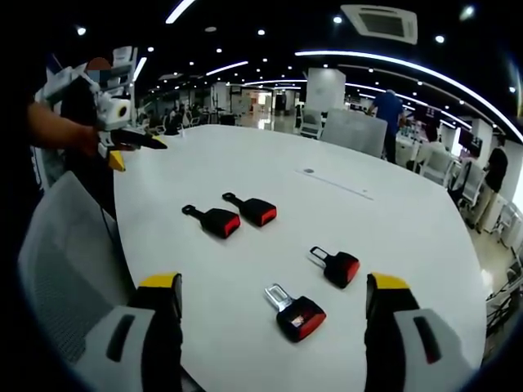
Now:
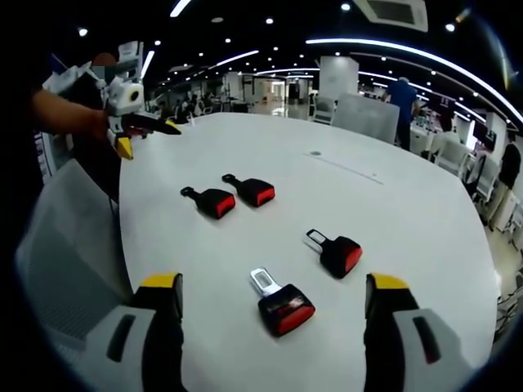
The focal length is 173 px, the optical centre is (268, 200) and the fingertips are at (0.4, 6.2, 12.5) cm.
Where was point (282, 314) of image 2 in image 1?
[300, 322]
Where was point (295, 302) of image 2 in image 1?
[310, 311]
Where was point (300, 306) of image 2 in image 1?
[314, 314]
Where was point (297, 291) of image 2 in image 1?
[309, 301]
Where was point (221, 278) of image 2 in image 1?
[237, 295]
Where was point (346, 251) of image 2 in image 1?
[346, 264]
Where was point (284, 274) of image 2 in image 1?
[294, 288]
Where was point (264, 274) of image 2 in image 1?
[278, 290]
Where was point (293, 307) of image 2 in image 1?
[309, 315]
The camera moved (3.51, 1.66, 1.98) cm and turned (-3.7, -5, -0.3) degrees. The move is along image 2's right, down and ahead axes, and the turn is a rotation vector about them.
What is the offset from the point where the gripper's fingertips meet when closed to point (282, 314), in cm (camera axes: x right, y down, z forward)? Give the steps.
Same point in image 1: (300, 322)
Lens distortion: too large to triangulate
Depth by eye ≈ 14.1 cm
Right of the camera ≈ 1.4 cm
Down from the camera ≈ 11.0 cm
Offset = (right, down, depth) - fingertips = (1.4, 11.0, 14.1) - (0.4, 6.2, 12.5) = (1.0, 4.8, 1.6) cm
Between the fingers? no
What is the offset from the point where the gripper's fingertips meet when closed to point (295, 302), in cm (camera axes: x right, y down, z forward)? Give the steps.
Same point in image 1: (310, 311)
Lens distortion: too large to triangulate
Depth by eye ≈ 15.1 cm
Right of the camera ≈ 2.7 cm
Down from the camera ≈ 10.2 cm
Offset = (right, down, depth) - fingertips = (2.7, 10.2, 15.1) - (0.4, 6.2, 12.5) = (2.3, 4.0, 2.6) cm
Between the fingers? no
